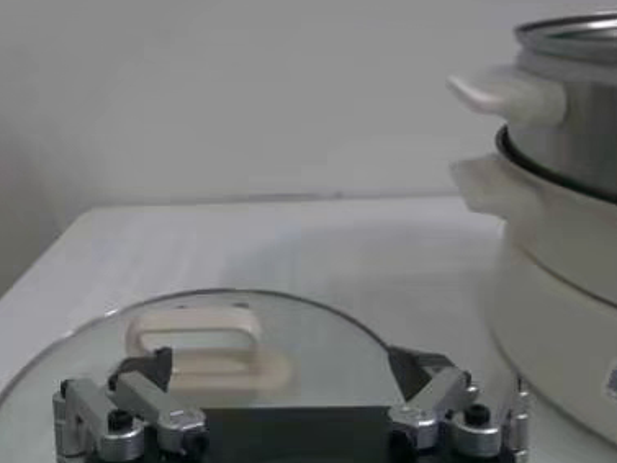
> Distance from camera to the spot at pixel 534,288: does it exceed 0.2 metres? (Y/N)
Y
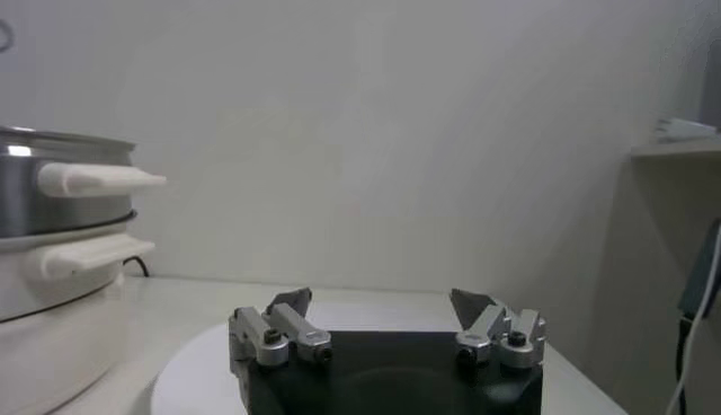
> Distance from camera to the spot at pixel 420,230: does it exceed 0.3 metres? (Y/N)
Y
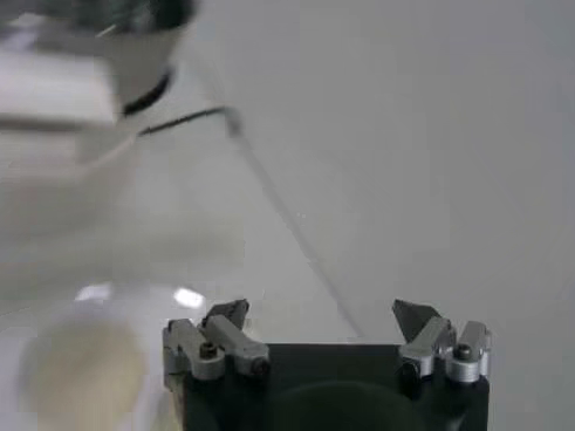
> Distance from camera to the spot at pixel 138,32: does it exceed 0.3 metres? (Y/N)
N
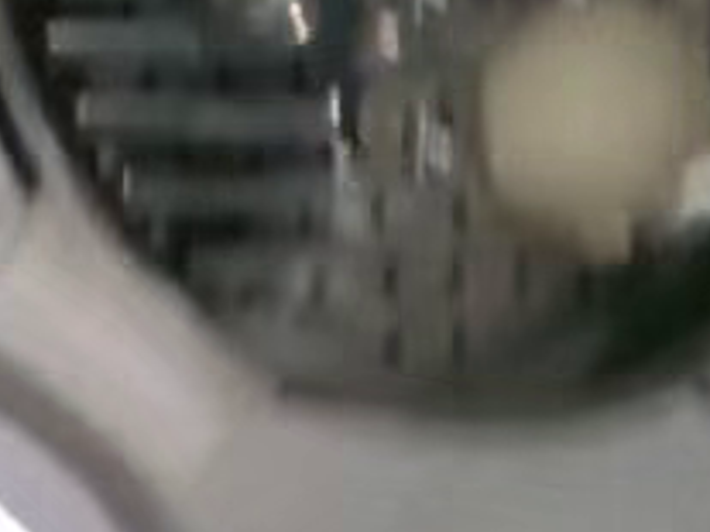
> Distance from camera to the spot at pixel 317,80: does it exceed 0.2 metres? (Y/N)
Y
